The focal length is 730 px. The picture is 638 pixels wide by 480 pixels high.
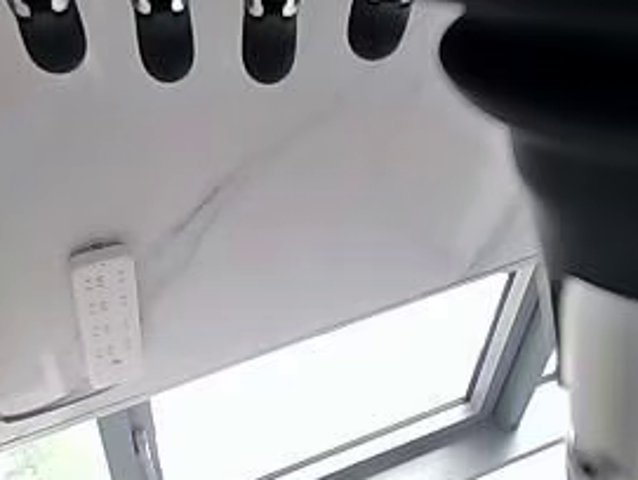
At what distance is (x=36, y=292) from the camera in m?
0.785

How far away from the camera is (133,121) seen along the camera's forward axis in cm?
70.6

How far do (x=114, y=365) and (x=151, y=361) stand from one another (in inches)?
2.31

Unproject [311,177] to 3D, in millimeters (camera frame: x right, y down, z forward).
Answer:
(-9, -73, 860)

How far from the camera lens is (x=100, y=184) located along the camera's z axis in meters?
0.735

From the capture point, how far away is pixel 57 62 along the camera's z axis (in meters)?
0.174

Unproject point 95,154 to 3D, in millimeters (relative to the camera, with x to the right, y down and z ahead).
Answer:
(-221, -85, 709)

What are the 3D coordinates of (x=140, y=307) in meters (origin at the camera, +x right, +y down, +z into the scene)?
(-0.217, 0.081, 0.872)

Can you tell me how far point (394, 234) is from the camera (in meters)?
0.994

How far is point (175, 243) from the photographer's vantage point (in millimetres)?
831

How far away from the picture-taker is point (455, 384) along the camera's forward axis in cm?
217.9

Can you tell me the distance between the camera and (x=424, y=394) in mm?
2127

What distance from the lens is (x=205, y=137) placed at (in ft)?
2.485

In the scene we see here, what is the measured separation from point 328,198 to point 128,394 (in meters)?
0.375

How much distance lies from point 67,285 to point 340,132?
0.351 meters

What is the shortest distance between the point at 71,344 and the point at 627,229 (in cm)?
87.2

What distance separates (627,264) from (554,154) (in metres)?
0.011

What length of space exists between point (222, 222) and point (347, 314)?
0.300 m
